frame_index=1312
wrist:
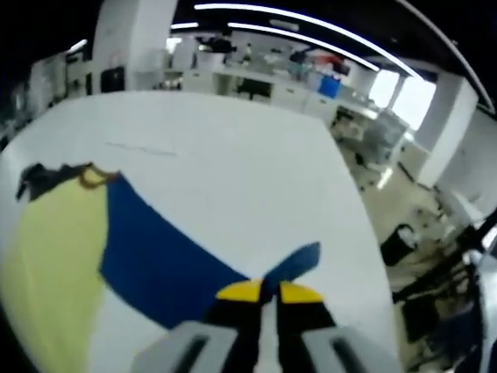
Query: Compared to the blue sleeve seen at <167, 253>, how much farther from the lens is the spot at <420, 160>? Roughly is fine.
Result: 2111 mm
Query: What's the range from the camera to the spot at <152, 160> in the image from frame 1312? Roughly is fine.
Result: 386 mm
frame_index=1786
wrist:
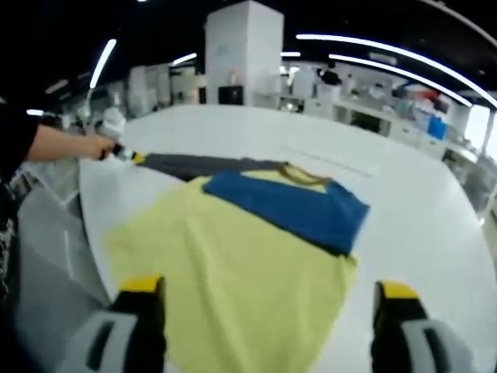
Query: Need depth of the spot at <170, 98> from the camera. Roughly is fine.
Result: 5391 mm
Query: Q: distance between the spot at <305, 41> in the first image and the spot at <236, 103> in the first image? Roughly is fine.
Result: 6182 mm
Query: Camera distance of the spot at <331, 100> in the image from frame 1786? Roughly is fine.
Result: 2117 mm
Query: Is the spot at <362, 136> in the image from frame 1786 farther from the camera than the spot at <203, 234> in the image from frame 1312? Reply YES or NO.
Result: YES
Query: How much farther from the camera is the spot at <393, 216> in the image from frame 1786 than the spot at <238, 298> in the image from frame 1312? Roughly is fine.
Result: 203 mm
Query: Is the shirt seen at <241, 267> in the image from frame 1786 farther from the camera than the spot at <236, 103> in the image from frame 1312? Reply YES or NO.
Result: NO
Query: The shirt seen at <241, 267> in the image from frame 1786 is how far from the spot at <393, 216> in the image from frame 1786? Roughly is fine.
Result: 310 mm
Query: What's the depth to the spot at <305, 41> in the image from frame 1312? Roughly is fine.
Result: 4591 mm
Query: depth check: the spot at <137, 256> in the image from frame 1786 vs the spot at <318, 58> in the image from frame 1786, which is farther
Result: the spot at <318, 58> in the image from frame 1786
